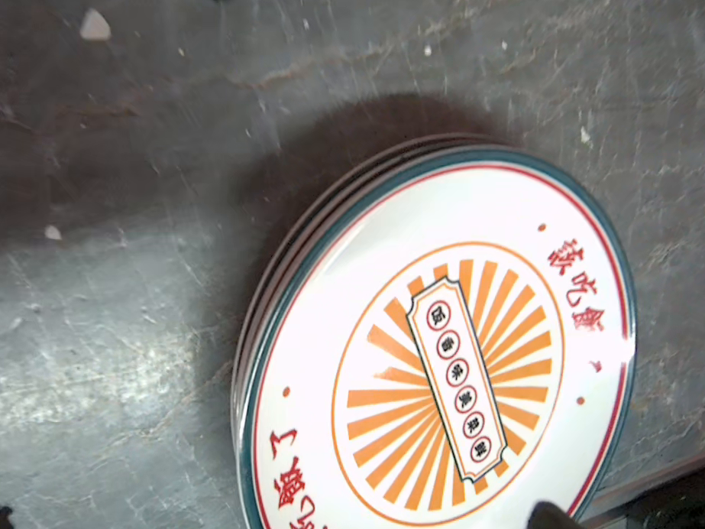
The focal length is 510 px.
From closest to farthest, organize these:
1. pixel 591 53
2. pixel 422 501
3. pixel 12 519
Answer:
pixel 12 519 < pixel 422 501 < pixel 591 53

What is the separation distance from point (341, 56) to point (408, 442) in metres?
0.14

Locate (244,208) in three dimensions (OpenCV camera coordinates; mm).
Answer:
(-41, -20, 187)

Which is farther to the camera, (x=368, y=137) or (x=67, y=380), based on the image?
(x=368, y=137)

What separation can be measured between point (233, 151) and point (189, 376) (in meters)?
0.08

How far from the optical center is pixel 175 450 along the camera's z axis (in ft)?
0.63

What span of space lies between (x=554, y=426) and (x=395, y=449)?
0.273ft

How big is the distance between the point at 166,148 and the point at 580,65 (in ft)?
0.63

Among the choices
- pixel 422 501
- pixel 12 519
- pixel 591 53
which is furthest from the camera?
pixel 591 53

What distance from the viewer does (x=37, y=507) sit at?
17.1 centimetres

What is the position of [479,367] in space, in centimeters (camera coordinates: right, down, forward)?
(5.0, 3.9, 22.7)

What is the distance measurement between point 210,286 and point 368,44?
105 millimetres

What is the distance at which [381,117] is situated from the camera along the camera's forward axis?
207 mm

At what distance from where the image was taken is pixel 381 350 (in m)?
0.20

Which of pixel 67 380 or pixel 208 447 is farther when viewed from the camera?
pixel 208 447

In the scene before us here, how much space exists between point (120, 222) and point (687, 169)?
28.9cm

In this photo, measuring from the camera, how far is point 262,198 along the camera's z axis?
7.46 inches

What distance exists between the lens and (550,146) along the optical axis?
0.830 feet

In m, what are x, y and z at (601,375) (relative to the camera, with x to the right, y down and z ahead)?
(0.108, 0.046, 0.254)

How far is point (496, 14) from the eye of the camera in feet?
0.73

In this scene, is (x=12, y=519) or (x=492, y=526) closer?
(x=12, y=519)

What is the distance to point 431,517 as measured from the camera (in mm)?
230

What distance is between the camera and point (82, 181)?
157 mm
